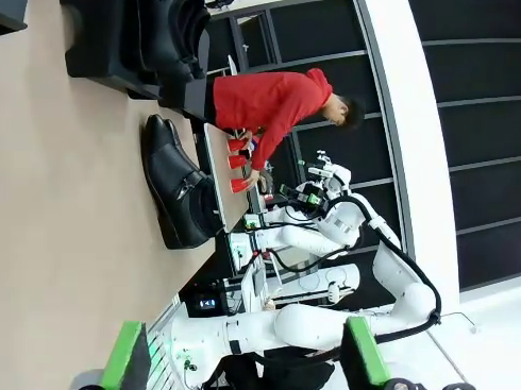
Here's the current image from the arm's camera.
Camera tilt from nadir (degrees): 85 degrees
